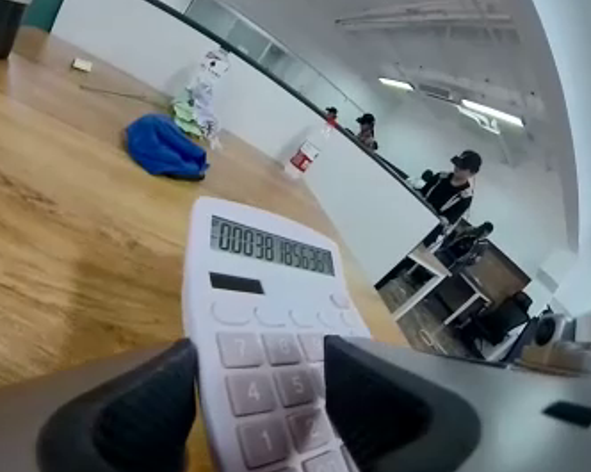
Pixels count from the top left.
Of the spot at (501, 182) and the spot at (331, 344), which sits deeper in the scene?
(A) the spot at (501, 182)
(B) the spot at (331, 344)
(A)
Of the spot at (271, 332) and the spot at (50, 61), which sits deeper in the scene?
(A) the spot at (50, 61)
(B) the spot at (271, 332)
(A)
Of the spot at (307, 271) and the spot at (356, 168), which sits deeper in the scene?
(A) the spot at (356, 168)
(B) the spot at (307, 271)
(A)
